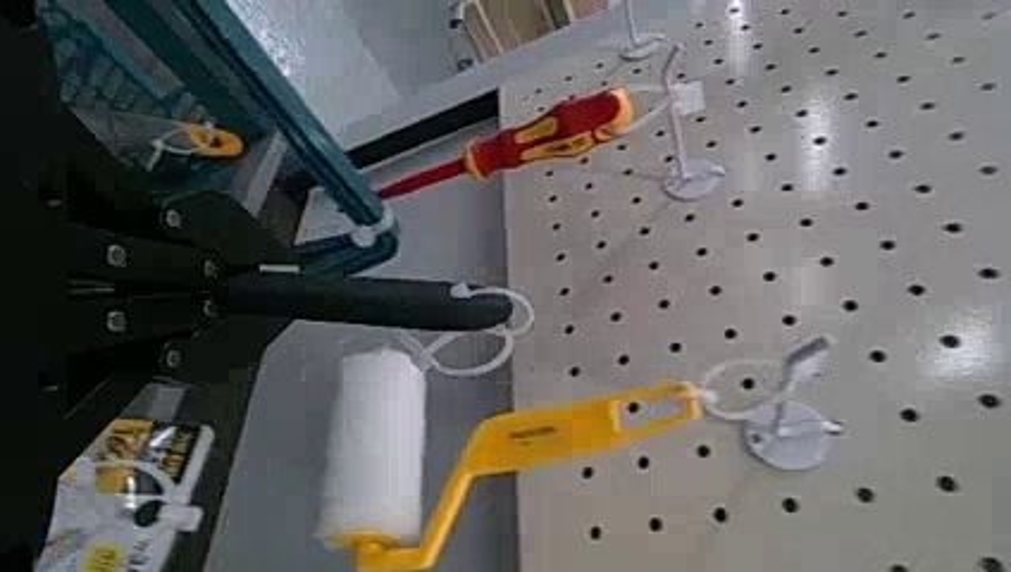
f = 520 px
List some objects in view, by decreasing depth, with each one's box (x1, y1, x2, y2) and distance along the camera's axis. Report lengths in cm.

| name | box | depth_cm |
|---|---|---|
| white pegboard hook | [622, 43, 727, 200] | 33.9 |
| white zip tie | [145, 122, 215, 172] | 30.7 |
| red yellow screwdriver | [379, 88, 634, 200] | 28.9 |
| white pegboard | [503, 0, 1011, 572] | 28.3 |
| white zip tie | [351, 205, 396, 248] | 21.0 |
| yellow paint roller | [320, 350, 701, 570] | 19.5 |
| white zip tie | [74, 458, 176, 503] | 19.2 |

